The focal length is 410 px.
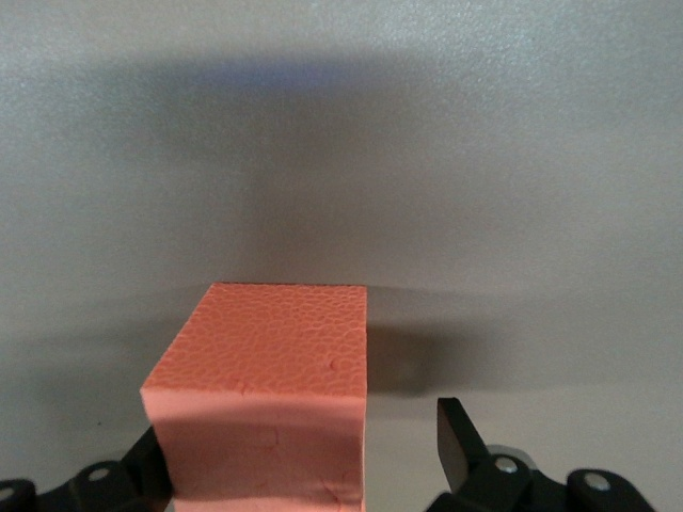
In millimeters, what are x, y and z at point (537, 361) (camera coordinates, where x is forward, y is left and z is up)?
(167, -78, -42)

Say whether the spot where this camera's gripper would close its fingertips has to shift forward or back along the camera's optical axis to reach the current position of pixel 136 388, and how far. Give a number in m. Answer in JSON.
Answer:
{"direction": "forward", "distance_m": 0.021}

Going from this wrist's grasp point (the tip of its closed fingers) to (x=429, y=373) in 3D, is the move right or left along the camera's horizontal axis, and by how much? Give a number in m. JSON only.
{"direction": "right", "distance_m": 0.047}

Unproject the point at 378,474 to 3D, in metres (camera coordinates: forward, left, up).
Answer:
(0.199, -0.016, -0.105)

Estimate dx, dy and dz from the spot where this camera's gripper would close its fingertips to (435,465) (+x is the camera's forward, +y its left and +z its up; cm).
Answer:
(3.1, -5.4, -3.9)

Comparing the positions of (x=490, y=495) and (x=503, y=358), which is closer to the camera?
(x=490, y=495)

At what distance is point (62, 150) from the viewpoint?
0.142 m

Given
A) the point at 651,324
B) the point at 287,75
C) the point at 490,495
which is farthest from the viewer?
the point at 651,324

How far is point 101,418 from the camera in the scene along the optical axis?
0.638 feet

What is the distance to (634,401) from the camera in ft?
0.566

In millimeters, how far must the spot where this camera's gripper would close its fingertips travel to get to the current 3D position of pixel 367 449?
47

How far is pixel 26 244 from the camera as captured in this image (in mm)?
159

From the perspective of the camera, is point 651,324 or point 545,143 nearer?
point 545,143

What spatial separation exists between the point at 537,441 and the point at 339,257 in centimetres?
12.5

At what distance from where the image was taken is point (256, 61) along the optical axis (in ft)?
0.418

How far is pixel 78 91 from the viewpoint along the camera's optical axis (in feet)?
0.440

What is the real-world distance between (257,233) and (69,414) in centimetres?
13.6

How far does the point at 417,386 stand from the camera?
176mm

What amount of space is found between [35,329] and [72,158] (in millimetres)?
81

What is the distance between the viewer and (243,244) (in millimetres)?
153

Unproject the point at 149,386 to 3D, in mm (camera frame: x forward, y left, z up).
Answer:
(110, 52, -35)

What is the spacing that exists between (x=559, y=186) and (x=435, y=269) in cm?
5.0

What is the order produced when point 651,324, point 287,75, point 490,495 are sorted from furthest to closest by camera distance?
point 651,324, point 287,75, point 490,495

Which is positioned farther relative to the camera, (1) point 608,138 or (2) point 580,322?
(2) point 580,322

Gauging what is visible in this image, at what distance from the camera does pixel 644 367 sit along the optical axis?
0.165 meters

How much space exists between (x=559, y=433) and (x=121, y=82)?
221 millimetres

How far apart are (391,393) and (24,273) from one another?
158mm
